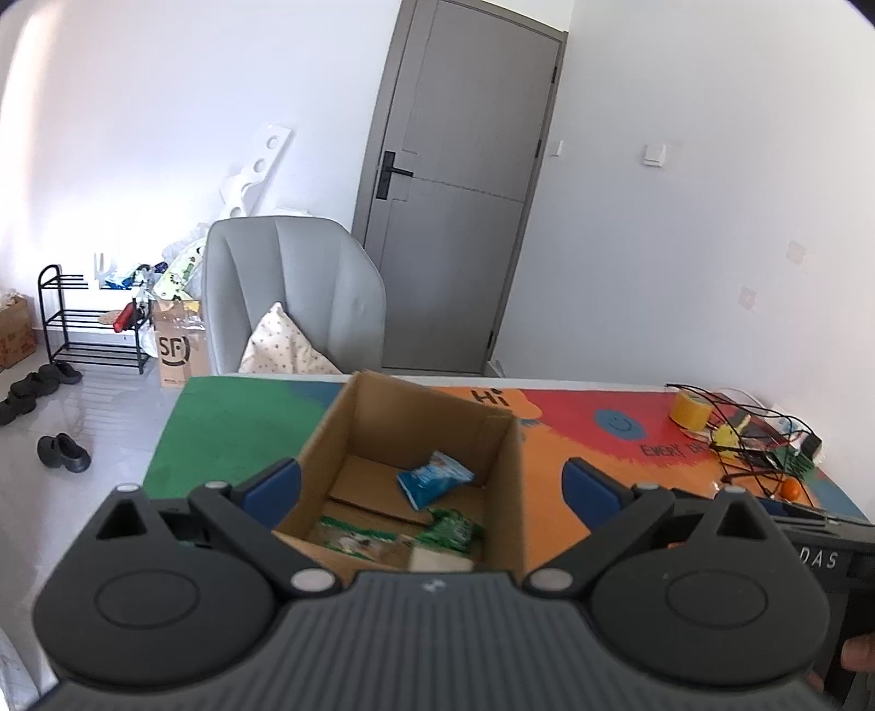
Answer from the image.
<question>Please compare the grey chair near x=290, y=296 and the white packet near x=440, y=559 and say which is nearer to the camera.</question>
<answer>The closer one is the white packet.</answer>
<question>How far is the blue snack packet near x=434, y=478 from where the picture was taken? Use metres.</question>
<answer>That's 0.365 m.</answer>
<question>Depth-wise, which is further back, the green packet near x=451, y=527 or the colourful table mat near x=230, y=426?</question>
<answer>The farther one is the colourful table mat.</answer>
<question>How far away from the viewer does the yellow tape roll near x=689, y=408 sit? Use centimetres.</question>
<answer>63.5 cm from the camera.</answer>
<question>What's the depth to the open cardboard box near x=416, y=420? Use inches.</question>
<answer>It's 15.2 in away.</answer>
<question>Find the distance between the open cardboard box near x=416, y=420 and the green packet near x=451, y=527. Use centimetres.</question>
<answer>Approximately 11.3 cm.</answer>
